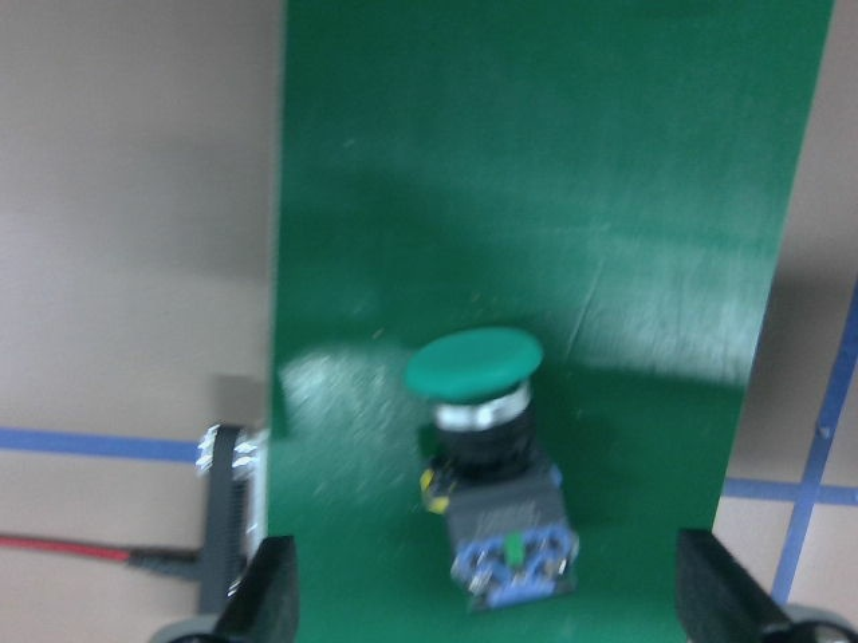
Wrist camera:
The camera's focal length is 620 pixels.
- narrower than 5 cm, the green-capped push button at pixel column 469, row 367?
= Yes
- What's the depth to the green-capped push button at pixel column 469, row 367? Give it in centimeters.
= 18
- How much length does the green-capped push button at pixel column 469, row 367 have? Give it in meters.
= 0.04
